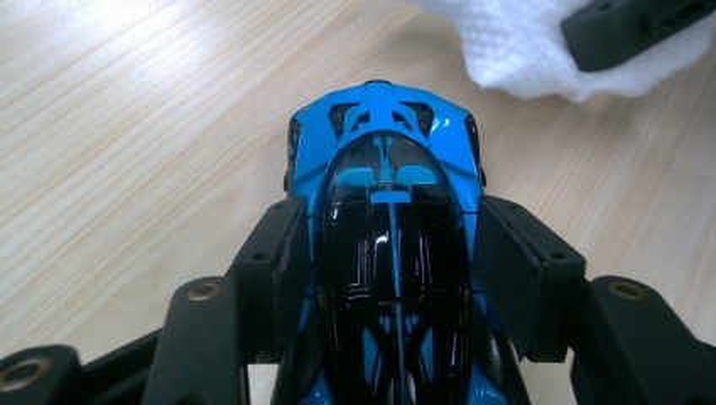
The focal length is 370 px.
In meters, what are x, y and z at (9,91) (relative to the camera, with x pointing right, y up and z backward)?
(-0.158, 0.050, -0.166)

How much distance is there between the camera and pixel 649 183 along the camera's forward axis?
0.483 ft

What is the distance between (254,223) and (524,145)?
0.378 feet

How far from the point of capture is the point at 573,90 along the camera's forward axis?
0.420 feet

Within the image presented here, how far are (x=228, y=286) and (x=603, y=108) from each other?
0.174m

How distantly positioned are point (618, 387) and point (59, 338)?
6.12 inches

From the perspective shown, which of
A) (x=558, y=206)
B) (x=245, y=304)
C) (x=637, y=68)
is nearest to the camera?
(x=245, y=304)

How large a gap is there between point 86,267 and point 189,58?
10.4cm

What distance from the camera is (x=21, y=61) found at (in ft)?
0.568

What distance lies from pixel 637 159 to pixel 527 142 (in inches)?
1.79

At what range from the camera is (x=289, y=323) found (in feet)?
0.255

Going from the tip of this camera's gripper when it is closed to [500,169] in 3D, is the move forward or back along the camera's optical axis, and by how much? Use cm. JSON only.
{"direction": "forward", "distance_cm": 3.6}

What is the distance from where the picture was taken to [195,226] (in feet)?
0.456

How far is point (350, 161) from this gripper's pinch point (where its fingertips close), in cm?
2.7

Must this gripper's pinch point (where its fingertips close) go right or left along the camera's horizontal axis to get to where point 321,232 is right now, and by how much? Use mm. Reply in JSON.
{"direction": "left", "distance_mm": 19}

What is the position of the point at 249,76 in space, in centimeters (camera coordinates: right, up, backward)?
(-5.1, 5.9, -17.0)

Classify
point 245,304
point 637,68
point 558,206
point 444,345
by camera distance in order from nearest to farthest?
point 245,304, point 444,345, point 637,68, point 558,206

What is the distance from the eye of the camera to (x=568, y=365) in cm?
11.7

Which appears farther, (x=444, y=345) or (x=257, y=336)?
(x=444, y=345)

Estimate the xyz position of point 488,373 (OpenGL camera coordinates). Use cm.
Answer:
(3.3, -4.3, -9.2)

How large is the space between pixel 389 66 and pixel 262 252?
5.09 inches

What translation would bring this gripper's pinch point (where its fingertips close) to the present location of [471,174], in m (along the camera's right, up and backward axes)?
(0.028, 0.017, -0.008)

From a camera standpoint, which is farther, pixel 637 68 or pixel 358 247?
pixel 637 68

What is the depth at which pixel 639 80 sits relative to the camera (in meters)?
0.123

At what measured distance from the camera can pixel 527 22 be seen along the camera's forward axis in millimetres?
122

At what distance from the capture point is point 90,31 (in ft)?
0.597

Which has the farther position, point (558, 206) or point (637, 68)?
point (558, 206)
